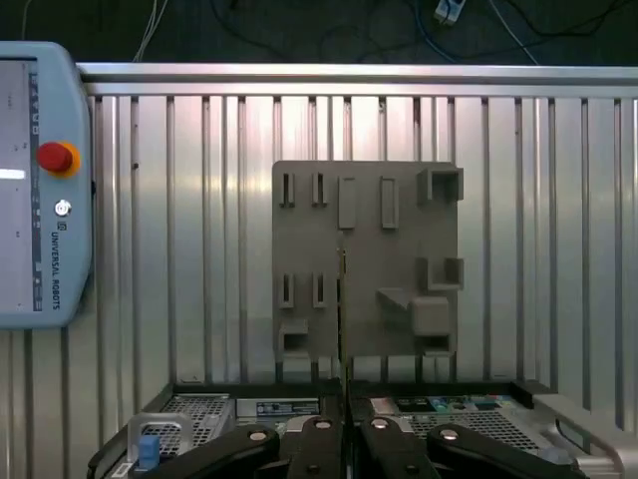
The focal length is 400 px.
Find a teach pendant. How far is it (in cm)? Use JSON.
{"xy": [40, 180], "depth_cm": 40.1}
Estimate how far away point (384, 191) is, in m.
0.431
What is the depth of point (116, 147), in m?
0.440
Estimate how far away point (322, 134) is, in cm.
44.5
